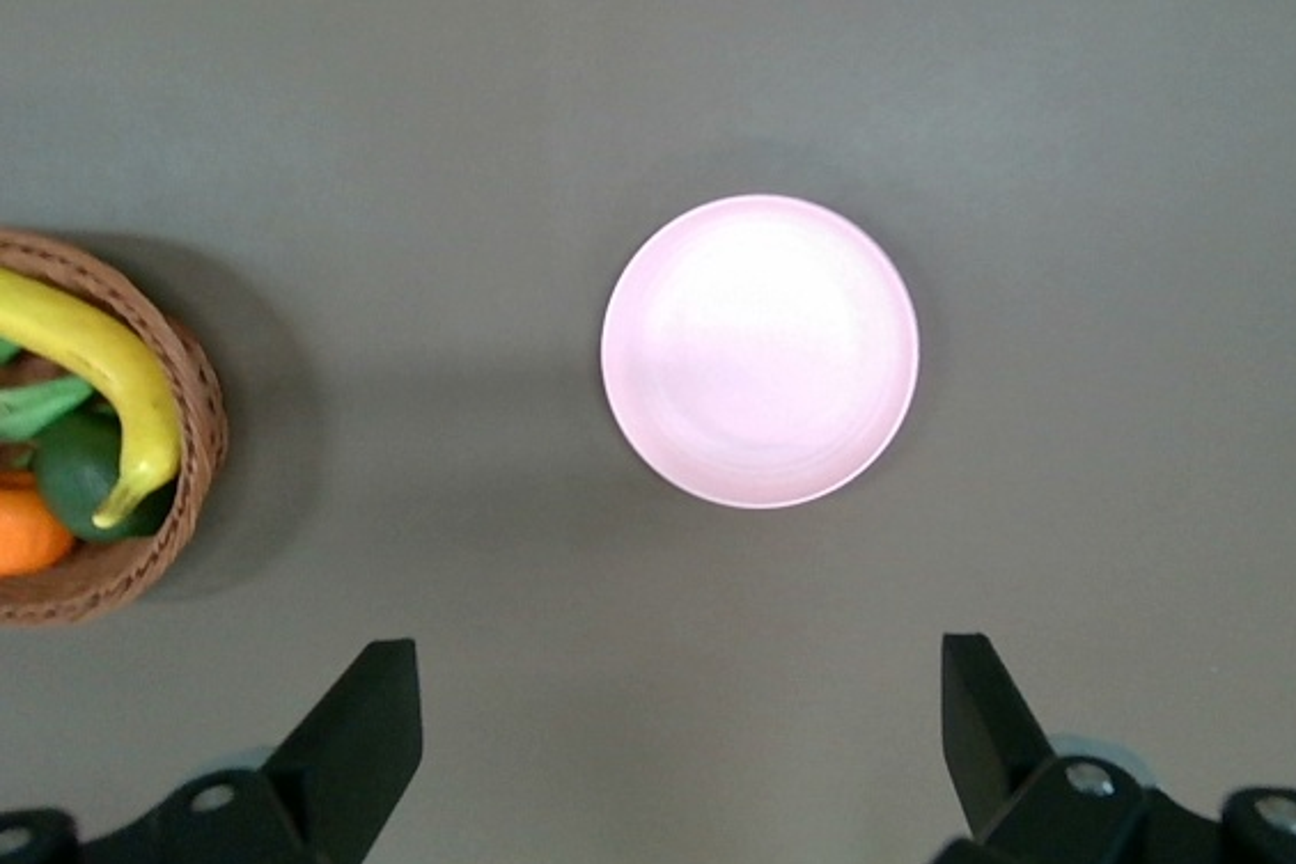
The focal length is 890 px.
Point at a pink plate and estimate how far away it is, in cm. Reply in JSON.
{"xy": [762, 324], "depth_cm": 57.0}
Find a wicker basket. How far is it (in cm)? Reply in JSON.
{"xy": [104, 576], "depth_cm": 55.4}
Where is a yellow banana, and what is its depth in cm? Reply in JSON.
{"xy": [42, 319], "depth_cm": 53.2}
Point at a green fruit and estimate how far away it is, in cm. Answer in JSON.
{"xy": [74, 464], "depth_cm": 52.7}
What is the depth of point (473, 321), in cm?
58.3
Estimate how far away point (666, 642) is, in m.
0.605
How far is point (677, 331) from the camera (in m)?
0.570
